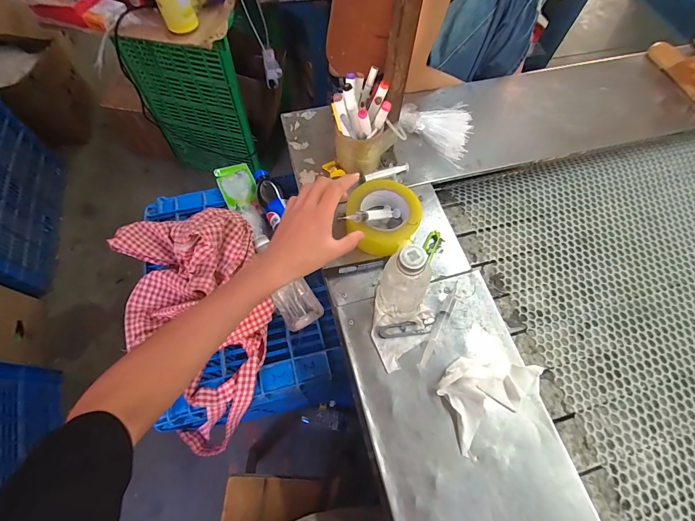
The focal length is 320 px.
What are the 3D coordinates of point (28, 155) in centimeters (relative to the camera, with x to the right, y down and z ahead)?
(-129.3, -42.5, 130.4)

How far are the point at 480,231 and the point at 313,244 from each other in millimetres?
366

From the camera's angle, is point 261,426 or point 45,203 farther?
point 45,203

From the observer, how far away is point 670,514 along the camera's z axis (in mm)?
420

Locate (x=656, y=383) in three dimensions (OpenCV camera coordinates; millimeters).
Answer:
(475, 190, 495)

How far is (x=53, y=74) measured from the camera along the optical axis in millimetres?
1385

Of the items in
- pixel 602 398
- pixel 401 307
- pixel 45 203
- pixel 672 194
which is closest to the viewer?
pixel 401 307

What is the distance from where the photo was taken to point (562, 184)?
2.201 feet

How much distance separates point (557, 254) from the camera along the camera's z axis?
595 millimetres

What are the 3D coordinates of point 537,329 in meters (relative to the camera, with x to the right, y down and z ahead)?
(0.314, 0.115, 0.532)

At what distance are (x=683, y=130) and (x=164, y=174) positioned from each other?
1.85 meters

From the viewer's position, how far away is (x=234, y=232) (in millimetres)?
544

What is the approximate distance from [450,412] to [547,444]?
12.9 centimetres

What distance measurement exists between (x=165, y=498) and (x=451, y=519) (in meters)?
1.03

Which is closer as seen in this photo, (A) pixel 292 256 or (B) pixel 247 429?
(A) pixel 292 256

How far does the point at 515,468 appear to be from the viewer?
0.42m

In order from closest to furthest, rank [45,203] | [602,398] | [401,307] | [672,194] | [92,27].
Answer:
[401,307]
[602,398]
[672,194]
[92,27]
[45,203]

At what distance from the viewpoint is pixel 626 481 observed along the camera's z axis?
435 mm

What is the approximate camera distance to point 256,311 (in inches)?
21.07

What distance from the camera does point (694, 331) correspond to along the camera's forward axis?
0.54m

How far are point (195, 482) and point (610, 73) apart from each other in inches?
63.93

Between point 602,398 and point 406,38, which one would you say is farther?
point 602,398

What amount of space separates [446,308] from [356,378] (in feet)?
0.57
